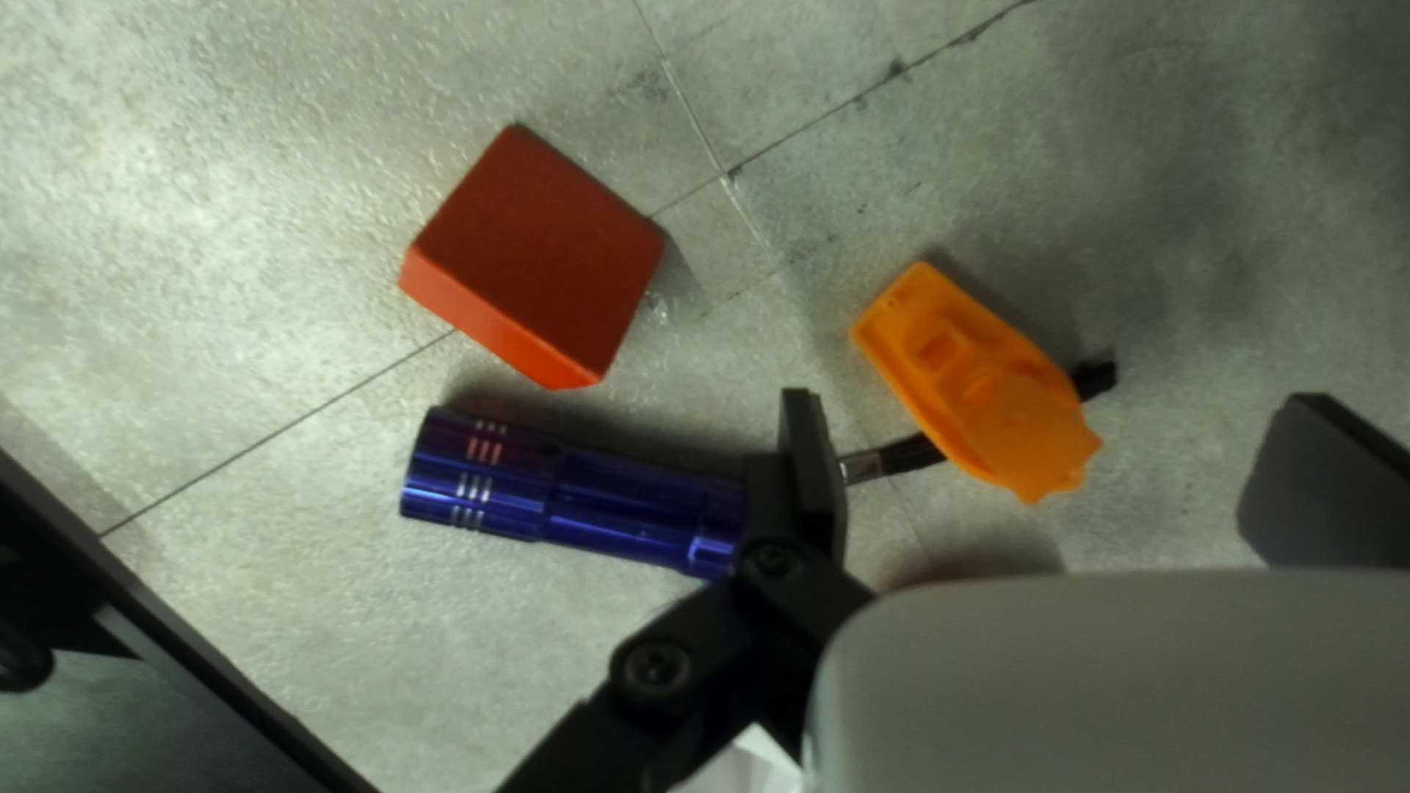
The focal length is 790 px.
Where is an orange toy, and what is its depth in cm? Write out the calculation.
Position in the image: (977, 385)
Edges: (874, 300), (1081, 480)
Size in pixels = √((1081 − 874)² + (480 − 300)²) = 274 px
Physical size ≈ 5.8 cm
Distance from the camera = focal length × physical size / size in pixels = 790 × 5.8 / 274 = 16.7 cm
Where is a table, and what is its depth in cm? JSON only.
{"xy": [220, 265], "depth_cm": 16.3}
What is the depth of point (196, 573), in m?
0.192
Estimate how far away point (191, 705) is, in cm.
20.8
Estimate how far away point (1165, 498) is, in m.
0.213
